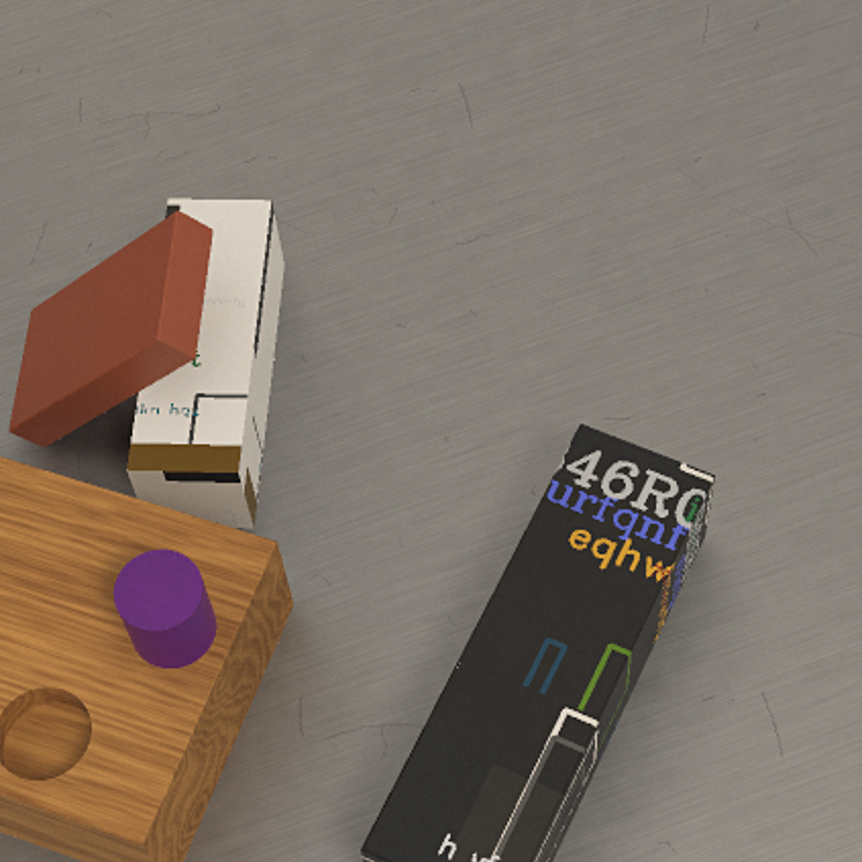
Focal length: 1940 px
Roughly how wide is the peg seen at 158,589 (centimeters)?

2.6

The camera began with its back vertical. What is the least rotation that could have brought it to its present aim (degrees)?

60

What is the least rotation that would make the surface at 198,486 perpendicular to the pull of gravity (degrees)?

90

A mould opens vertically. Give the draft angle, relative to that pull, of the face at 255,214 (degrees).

90

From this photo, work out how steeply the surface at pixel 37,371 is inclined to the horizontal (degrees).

44

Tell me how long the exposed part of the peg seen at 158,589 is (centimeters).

2.8

